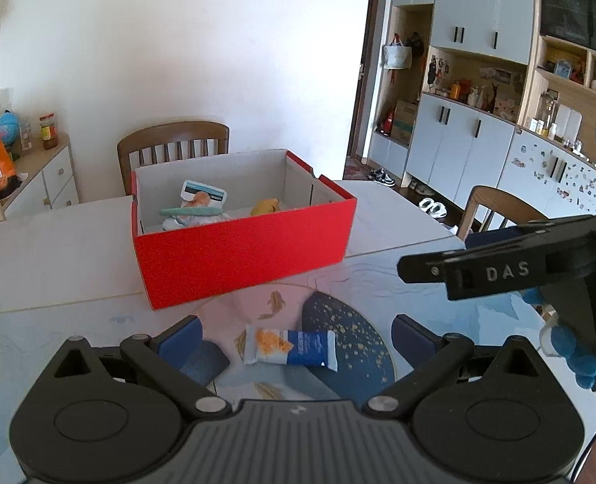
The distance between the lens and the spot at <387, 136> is two thousand eight hundred six millimetres.
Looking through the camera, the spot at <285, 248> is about three hundred sixty-nine millimetres away.
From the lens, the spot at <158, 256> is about two hundred eighty-six millimetres away.
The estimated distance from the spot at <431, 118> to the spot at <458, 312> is two thousand three hundred seventy-two millimetres.
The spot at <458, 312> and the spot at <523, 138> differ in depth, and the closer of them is the spot at <458, 312>.
